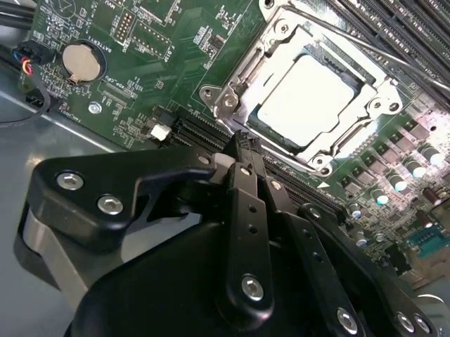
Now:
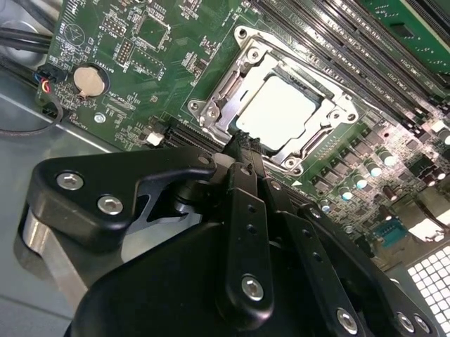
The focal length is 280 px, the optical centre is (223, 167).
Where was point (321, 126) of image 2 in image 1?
[358, 118]
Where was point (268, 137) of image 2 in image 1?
[294, 131]
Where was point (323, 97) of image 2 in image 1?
[363, 83]
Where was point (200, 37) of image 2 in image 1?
[217, 7]
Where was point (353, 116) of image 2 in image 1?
[396, 105]
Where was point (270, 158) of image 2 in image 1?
[295, 155]
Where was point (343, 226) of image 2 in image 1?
[373, 233]
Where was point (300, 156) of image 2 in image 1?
[330, 153]
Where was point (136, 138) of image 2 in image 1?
[138, 132]
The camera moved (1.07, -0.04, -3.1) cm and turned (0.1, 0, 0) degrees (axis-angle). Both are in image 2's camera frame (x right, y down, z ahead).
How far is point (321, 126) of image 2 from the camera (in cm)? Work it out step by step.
Match in image 1: (358, 118)
Lens distortion: small
With the camera's turn undone = (358, 118) rotated by (-0.1, 0, 0) degrees = (358, 119)
Parallax in x = 358 - 321 = 37 px
Pixels from centre = 358 - 223 = 135 px
Depth = (focal length · move right - pixels from centre · move ahead) / parallax = (280 · 1.07 - 135 · (-3.1)) / 37 = (299.6 - (-418.5)) / 37 = 718.1 / 37 = 19.4 cm
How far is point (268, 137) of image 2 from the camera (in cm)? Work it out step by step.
Match in image 1: (294, 131)
Lens distortion: small
With the camera's turn undone = (294, 131) rotated by (-0.1, 0, 0) degrees = (294, 131)
Parallax in x = 294 - 268 = 26 px
Pixels from centre = 294 - 223 = 71 px
Depth = (focal length · move right - pixels from centre · move ahead) / parallax = (280 · 1.07 - 71 · (-3.1)) / 26 = (299.6 - (-220.1)) / 26 = 519.7 / 26 = 20.0 cm
